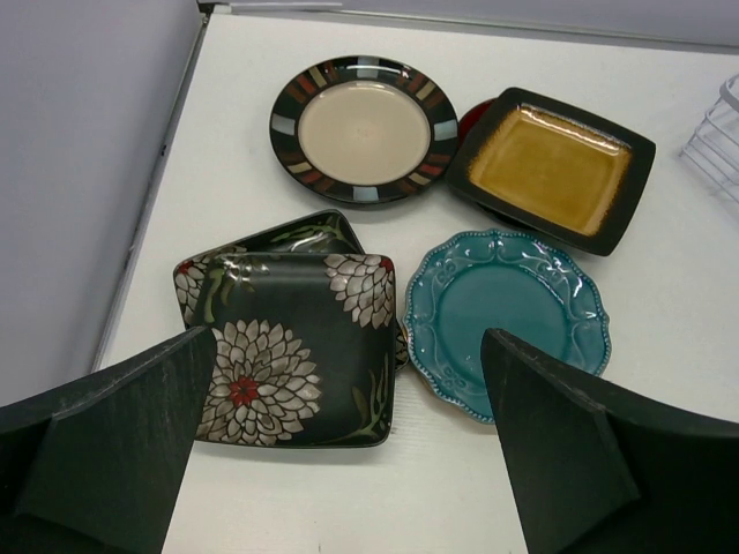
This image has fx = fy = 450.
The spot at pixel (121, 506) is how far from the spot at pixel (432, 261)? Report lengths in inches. 15.4 inches
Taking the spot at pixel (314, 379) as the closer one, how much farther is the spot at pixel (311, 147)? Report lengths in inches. 4.6 inches
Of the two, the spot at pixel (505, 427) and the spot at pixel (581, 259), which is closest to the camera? The spot at pixel (505, 427)
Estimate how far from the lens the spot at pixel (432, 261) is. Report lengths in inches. 18.1 inches
